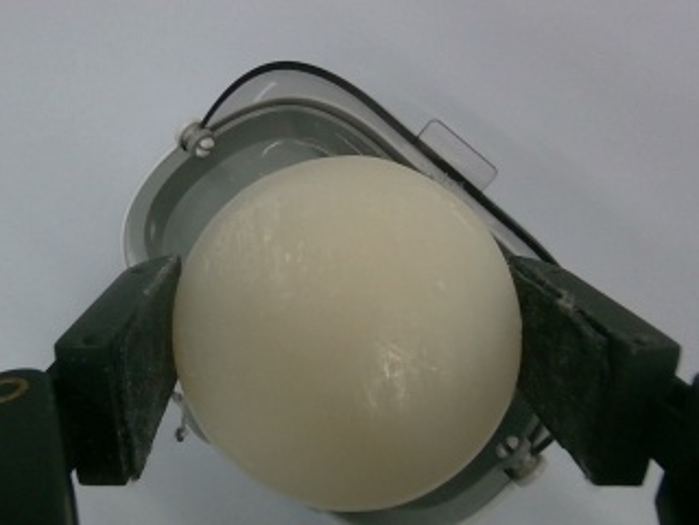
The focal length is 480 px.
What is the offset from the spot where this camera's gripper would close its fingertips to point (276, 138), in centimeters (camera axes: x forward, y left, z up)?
(3.2, 2.0, 4.4)

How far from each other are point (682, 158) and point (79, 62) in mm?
239

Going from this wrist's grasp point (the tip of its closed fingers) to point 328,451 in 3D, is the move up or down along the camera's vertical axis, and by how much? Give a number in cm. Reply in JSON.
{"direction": "down", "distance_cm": 2.5}

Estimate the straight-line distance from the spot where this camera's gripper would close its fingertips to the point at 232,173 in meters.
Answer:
0.056

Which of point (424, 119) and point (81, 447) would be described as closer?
point (81, 447)

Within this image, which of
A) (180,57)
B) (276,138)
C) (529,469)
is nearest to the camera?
(529,469)

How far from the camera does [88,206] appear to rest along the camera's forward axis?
7.38 inches

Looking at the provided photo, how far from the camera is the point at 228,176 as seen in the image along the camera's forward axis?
14.2 cm

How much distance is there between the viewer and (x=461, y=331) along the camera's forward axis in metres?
0.082

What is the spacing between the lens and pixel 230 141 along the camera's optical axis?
13.8cm

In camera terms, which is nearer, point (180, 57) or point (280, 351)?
point (280, 351)

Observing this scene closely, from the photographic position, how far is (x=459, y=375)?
3.18 inches

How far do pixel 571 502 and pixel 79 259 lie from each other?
0.650 ft

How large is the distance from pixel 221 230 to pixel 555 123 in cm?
14.1

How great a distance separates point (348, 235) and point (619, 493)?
0.445 ft

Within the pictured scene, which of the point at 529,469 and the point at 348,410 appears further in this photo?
the point at 529,469

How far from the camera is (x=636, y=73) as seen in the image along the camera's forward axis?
17.7 cm

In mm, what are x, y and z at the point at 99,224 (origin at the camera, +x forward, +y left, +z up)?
(186, 103, 16)

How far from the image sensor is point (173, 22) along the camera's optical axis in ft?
0.646

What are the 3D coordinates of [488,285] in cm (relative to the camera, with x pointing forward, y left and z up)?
(8.6, -2.4, -0.4)

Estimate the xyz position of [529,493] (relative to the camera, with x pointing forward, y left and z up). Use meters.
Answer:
(0.159, -0.058, -0.075)

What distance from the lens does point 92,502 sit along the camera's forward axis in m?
0.169

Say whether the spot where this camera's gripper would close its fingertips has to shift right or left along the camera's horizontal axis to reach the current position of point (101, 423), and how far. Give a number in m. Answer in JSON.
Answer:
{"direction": "left", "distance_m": 0.032}

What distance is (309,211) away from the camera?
0.082 meters

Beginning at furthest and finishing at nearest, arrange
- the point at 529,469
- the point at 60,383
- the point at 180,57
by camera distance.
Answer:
the point at 180,57
the point at 529,469
the point at 60,383

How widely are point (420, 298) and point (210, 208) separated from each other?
84mm
